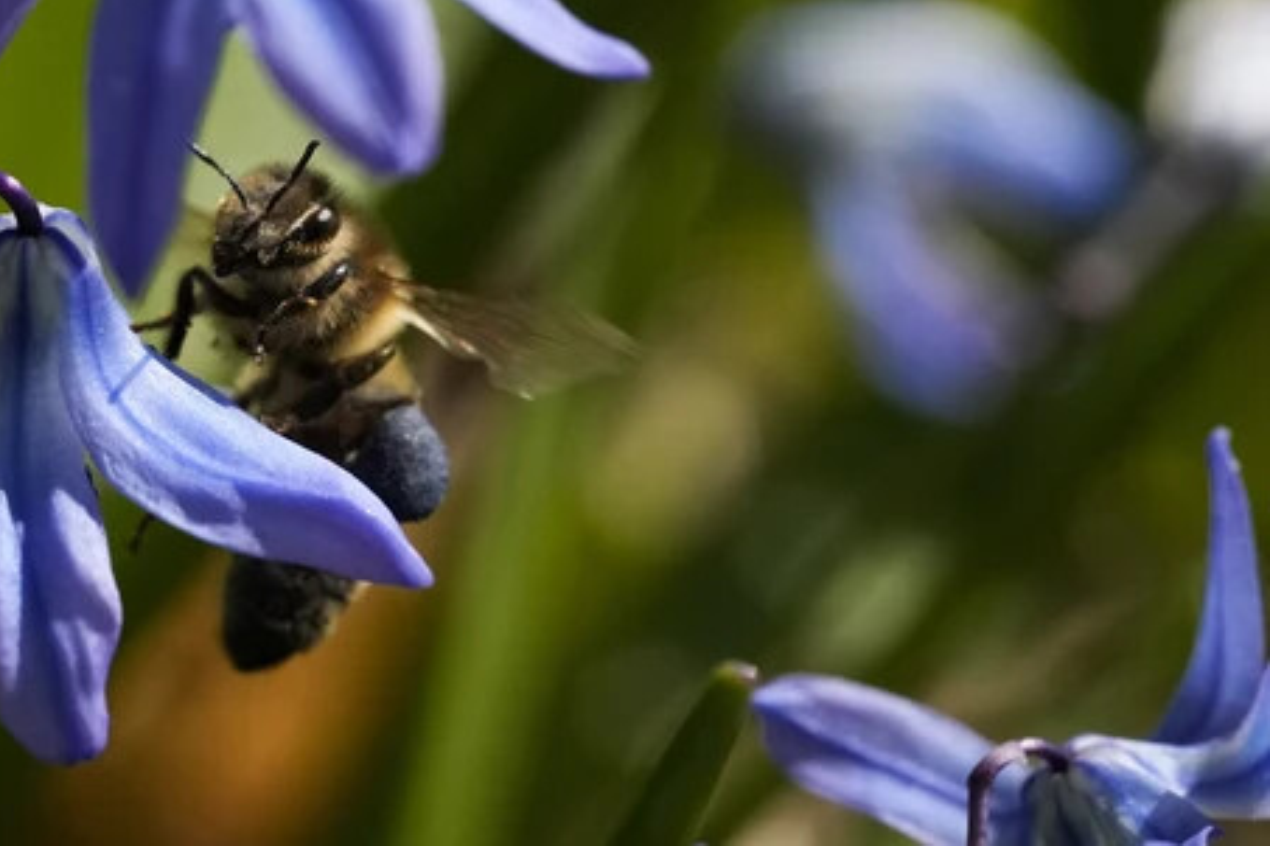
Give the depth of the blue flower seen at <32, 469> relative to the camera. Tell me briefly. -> The depth is 9.5cm.
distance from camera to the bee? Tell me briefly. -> It's roughly 10.7cm from the lens.
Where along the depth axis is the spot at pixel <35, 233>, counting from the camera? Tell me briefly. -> Estimated at 9.8cm.
